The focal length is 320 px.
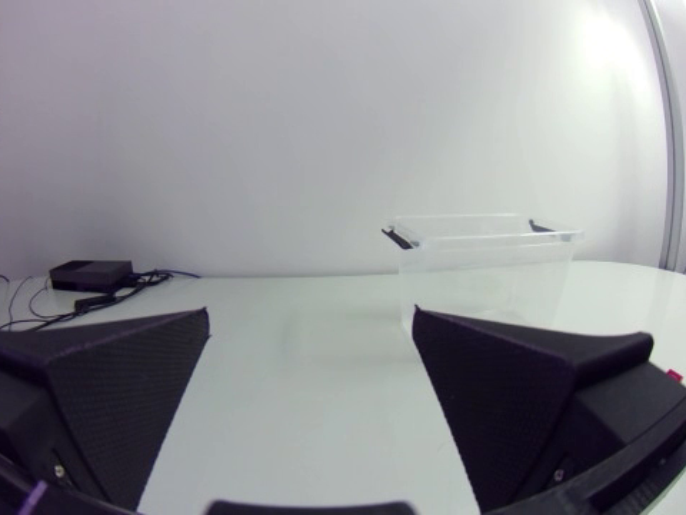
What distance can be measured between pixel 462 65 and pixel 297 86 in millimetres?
434

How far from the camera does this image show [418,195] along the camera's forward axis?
78.2 cm

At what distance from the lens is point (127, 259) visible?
774 mm

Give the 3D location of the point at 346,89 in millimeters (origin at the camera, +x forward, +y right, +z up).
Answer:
(701, 16, 399)

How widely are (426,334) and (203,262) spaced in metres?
0.795

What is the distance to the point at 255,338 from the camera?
498mm

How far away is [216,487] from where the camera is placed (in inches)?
8.55

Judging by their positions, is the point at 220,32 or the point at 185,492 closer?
the point at 185,492

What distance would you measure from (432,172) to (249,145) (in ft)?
1.493

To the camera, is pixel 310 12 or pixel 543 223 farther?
pixel 310 12

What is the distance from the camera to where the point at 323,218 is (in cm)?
78.2

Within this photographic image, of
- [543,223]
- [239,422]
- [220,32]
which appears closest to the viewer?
[239,422]

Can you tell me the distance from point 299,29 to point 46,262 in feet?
3.550

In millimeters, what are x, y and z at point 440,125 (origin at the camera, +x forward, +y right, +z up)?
(738, 252, 324)

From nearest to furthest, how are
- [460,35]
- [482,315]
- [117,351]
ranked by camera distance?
[117,351]
[482,315]
[460,35]

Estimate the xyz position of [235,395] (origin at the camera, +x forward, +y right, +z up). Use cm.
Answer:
(35.3, -12.6, -17.0)

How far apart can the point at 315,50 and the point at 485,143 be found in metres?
0.493

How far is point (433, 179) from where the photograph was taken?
0.774m

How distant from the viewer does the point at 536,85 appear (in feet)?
2.357

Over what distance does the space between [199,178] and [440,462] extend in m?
0.766

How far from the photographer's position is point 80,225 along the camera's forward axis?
2.405ft

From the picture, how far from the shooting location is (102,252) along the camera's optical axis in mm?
761

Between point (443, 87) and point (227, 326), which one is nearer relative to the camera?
point (227, 326)
